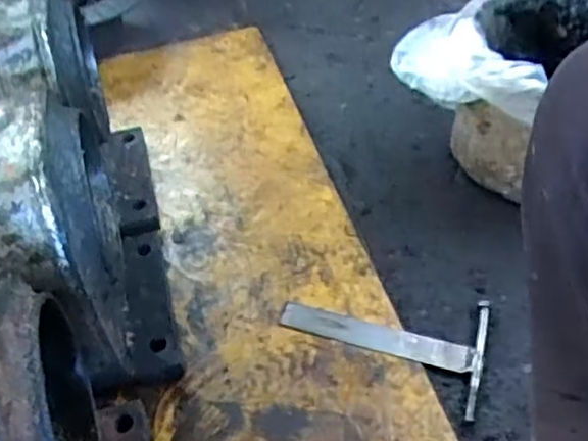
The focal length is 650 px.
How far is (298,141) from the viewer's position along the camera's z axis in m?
1.02

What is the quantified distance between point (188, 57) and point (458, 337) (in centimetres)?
72.7

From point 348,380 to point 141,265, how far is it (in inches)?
11.67

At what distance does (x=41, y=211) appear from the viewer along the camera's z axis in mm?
534

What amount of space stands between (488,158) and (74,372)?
2.037 feet

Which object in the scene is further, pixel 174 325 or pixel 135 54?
pixel 135 54

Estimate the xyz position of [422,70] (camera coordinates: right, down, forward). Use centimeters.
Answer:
(16.6, -19.4, 85.5)

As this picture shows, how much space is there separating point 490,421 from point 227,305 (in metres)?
0.33

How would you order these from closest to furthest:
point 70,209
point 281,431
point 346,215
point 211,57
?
point 70,209 < point 281,431 < point 346,215 < point 211,57

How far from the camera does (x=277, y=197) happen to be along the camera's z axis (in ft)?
3.06

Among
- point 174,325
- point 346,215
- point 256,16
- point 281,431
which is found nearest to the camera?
point 281,431

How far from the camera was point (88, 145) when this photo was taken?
28.27 inches

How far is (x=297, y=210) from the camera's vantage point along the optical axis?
0.92 metres

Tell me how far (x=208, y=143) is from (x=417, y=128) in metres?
0.33

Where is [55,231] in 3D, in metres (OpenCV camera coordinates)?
(-0.201, 0.009, 0.540)

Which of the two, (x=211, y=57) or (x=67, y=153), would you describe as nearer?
(x=67, y=153)

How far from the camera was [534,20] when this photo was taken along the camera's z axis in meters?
1.00

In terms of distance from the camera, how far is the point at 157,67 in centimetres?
119.9

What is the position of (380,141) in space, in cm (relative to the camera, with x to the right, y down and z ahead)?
(13.3, -12.2, 101.3)

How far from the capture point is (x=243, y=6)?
53.95 inches

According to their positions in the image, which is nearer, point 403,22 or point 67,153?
point 67,153

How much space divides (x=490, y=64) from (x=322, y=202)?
0.29 metres

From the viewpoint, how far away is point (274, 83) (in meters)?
1.14
